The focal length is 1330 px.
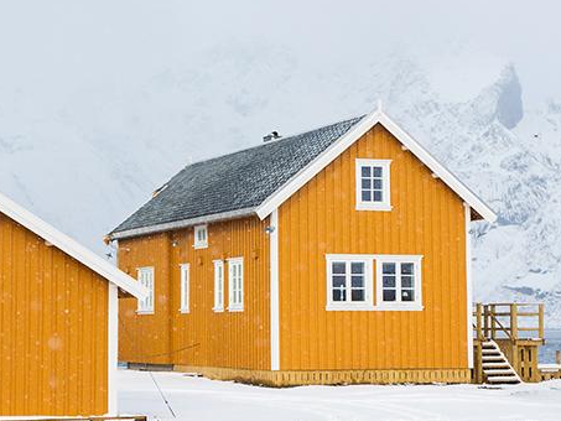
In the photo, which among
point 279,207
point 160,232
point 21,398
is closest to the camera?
point 21,398

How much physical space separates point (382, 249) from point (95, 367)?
11048 mm

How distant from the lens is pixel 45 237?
65.6 ft

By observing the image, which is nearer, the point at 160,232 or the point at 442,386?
the point at 442,386

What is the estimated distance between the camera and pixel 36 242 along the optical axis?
20.0m

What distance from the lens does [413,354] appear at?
3005 centimetres

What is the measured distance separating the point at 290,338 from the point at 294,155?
4.98 metres

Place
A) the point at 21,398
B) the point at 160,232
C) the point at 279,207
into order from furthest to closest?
the point at 160,232 → the point at 279,207 → the point at 21,398

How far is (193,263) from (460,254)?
6.79 metres

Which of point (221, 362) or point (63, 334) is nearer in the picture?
point (63, 334)

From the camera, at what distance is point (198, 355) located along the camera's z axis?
32.9 meters

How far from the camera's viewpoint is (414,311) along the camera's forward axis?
3014 centimetres

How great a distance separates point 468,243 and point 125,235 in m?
10.8

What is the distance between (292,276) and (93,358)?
30.5 feet

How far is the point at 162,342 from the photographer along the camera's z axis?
35.0m

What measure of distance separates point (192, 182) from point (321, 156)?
334 inches

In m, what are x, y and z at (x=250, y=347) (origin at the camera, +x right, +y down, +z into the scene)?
(-0.66, 3.06, 29.77)

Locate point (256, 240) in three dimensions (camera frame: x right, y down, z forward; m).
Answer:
(-0.52, 0.67, 29.67)

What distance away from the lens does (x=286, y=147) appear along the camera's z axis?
109 ft

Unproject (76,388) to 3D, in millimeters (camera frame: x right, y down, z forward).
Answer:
(-3117, 2714, 20183)

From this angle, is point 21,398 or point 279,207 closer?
point 21,398

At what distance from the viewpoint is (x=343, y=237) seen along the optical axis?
97.5ft

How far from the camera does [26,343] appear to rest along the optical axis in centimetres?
1982
